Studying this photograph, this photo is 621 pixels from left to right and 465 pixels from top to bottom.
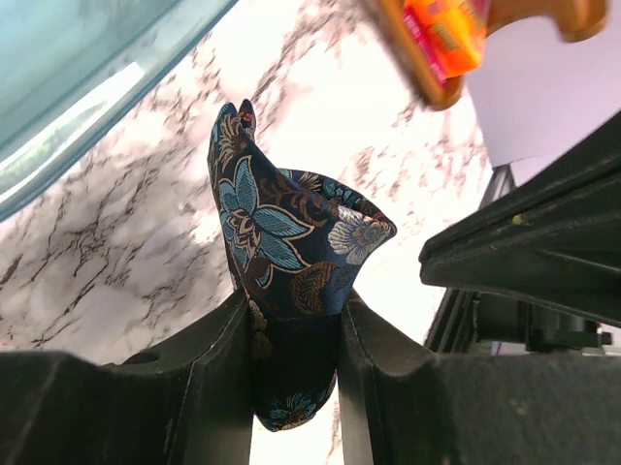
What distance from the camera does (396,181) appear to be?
0.388 m

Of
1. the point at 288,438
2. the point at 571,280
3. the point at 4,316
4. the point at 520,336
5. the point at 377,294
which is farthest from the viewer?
the point at 520,336

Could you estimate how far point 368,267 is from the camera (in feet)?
1.119

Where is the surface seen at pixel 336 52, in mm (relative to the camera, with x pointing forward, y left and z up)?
(325, -20, 158)

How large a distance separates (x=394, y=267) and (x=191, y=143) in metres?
0.233

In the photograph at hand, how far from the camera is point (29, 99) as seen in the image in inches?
6.29

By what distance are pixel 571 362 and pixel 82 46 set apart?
0.218 m

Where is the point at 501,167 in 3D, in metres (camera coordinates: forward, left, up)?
(0.677, -0.337, 0.126)

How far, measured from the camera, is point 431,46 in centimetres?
40.7

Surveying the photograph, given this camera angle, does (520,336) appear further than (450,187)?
No

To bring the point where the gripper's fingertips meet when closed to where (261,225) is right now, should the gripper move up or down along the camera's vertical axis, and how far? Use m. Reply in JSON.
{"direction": "up", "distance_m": 0.022}

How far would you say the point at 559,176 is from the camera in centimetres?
11.4

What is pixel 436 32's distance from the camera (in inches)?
15.40

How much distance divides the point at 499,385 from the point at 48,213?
0.609 ft

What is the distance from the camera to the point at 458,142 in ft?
1.712

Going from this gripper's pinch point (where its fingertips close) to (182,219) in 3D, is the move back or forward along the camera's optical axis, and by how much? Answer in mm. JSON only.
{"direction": "forward", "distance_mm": 61}

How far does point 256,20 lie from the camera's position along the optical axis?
25.9 centimetres

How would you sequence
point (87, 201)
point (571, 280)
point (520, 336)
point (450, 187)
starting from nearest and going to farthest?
point (571, 280)
point (87, 201)
point (520, 336)
point (450, 187)

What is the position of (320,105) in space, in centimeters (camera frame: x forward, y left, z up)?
(30.5, -0.6, 10.6)

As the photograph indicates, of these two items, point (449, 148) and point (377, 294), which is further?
point (449, 148)

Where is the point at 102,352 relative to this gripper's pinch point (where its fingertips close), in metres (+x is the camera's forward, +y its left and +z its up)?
(0.026, 0.092, -0.035)

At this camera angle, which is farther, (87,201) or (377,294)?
(377,294)

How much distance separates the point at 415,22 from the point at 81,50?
12.88 inches

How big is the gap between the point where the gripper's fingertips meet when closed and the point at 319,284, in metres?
0.049

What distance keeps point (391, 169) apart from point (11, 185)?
0.333 m

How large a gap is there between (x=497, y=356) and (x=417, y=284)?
38.8 centimetres

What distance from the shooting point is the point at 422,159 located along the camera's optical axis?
0.437 meters
